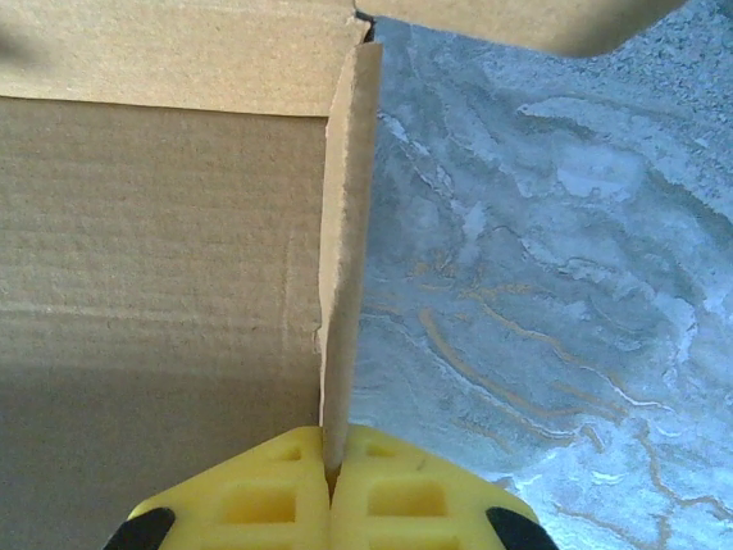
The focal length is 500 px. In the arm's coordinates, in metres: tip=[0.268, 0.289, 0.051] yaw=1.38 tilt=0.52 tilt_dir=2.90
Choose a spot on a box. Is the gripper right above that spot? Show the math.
Box: at (141, 200)
Spot straight below the gripper: (325, 418)
Gap right in the image ≈ -0.045 m
Gap up in the image ≈ 0.053 m
Image right, in the arm's axes = (cos(yaw), sin(yaw)) = (cos(1.38), sin(1.38)) = (0.190, 0.982)
Image up, in the arm's axes = (-sin(yaw), cos(yaw)) = (-0.982, 0.190)
Move = gap right * image right + gap up * image up = -0.045 * (0.190, 0.982) + 0.053 * (-0.982, 0.190) = (-0.061, -0.034) m
Goal = tip + move = (0.268, 0.289) + (-0.061, -0.034) = (0.207, 0.255) m
Length of the move = sqrt((-0.061)^2 + (-0.034)^2) = 0.070 m
Lined up (within 0.02 m)? 0.070 >= 0.02, so no
